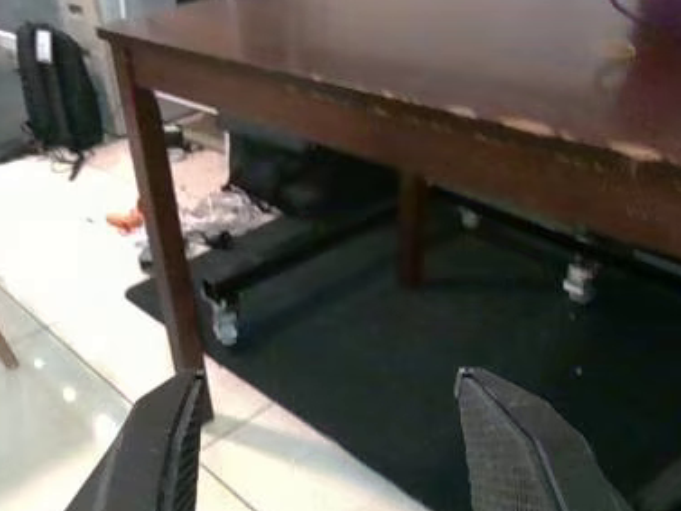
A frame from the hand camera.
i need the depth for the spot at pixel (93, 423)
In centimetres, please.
119.9 cm
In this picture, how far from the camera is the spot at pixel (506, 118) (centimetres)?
56.3 cm
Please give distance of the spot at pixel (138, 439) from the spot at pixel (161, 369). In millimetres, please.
1282 mm
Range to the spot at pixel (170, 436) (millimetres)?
85 mm
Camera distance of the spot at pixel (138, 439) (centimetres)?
8.4 cm
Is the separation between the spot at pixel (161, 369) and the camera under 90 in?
Yes
